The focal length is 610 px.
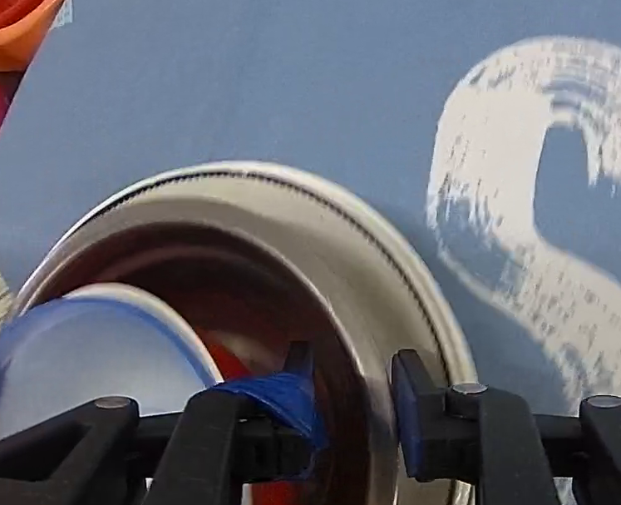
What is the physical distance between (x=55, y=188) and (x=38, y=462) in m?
0.263

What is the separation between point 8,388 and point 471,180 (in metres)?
0.172

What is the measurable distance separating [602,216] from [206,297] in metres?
0.136

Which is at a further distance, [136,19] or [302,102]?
[136,19]

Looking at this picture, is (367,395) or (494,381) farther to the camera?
(494,381)

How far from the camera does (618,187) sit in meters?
0.200

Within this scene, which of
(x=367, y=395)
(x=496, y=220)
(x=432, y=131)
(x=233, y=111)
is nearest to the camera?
(x=367, y=395)

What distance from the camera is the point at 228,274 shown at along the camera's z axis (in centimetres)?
15.9

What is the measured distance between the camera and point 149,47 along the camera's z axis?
320mm

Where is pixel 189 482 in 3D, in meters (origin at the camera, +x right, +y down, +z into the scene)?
(-0.015, 0.028, 0.070)

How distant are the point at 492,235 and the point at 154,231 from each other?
117mm

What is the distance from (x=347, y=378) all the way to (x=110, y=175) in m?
0.207

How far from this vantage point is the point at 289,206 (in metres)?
0.165

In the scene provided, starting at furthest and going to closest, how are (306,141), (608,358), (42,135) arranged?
(42,135) → (306,141) → (608,358)

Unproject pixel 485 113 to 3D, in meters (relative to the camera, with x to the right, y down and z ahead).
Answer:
(0.068, -0.054, 0.230)

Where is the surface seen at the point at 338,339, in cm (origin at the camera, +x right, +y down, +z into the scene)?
(0.6, 1.9, 13.8)

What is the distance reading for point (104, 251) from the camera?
0.176 m

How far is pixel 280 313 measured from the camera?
0.495 feet

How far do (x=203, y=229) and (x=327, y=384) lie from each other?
2.04 inches

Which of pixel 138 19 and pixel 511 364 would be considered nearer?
pixel 511 364

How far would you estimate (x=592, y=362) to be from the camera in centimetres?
18.6

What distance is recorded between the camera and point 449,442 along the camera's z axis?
0.283 ft

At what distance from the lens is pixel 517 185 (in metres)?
0.216
